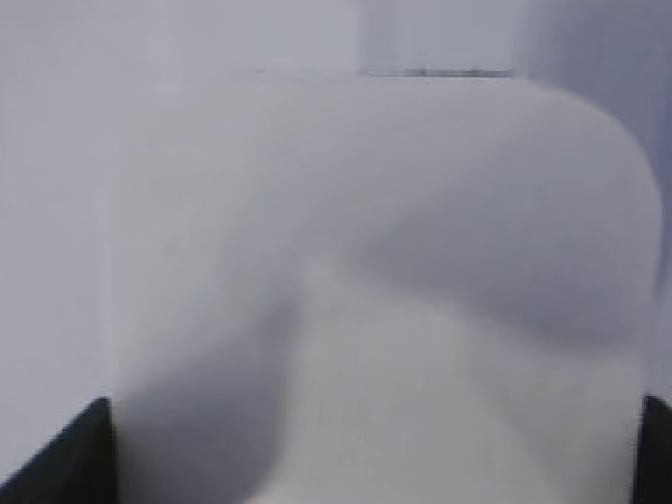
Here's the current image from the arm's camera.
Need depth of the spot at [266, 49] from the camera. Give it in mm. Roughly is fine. 191
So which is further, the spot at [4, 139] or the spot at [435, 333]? spot at [4, 139]
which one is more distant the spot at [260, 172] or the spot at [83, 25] spot at [83, 25]
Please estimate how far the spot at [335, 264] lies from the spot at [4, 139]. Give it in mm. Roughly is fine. 128
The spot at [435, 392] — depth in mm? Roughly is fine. 103
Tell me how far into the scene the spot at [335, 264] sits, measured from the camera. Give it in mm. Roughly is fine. 101
